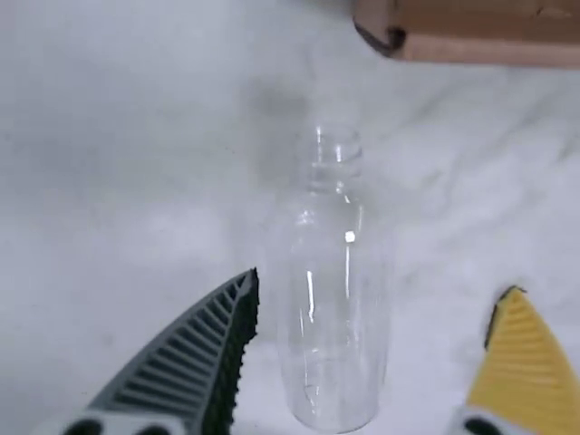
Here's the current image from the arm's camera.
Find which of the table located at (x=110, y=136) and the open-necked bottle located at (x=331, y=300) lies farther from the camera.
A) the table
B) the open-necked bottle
B) the open-necked bottle
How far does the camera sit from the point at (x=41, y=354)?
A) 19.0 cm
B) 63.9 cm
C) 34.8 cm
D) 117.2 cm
A) 19.0 cm
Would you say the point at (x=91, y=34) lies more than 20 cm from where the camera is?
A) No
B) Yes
A) No
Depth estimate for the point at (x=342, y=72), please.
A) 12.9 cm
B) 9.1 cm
A) 12.9 cm
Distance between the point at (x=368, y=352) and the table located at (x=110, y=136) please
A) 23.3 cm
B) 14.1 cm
B) 14.1 cm
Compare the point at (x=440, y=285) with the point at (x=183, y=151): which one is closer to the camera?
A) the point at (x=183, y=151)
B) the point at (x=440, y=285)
A) the point at (x=183, y=151)
